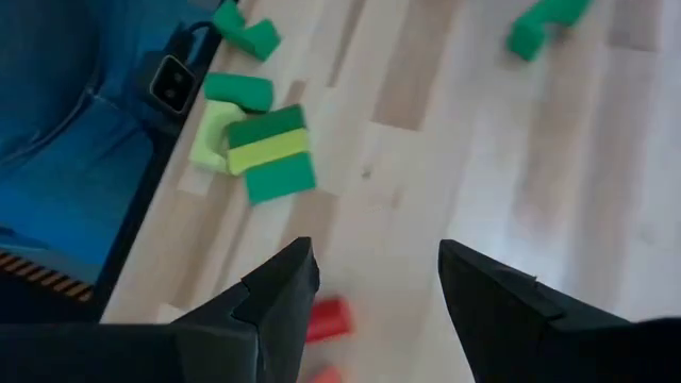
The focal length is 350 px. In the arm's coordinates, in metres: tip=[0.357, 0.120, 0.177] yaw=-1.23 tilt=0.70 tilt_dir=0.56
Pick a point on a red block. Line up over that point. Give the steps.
Red block: pixel (328, 318)
Going straight down, the gripper lands at: (399, 286)
Gap right in the image ≈ -0.052 m
Gap up in the image ≈ -0.024 m
Image right, in the arm's axes = (cos(yaw), sin(yaw)) = (cos(-1.23), sin(-1.23)) = (0.334, -0.942)
Image up, in the arm's axes = (-sin(yaw), cos(yaw)) = (0.942, 0.334)
Move = gap right × image right + gap up × image up = -0.052 × (0.334, -0.942) + (-0.024) × (0.942, 0.334) = (-0.040, 0.041) m
New position = tip + move = (0.357, 0.120) + (-0.040, 0.041) = (0.317, 0.161) m
Distance to move = √((-0.040)² + 0.041²) = 0.057 m
Lined up already (within 0.02 m)? 0.057 ≥ 0.02, so no
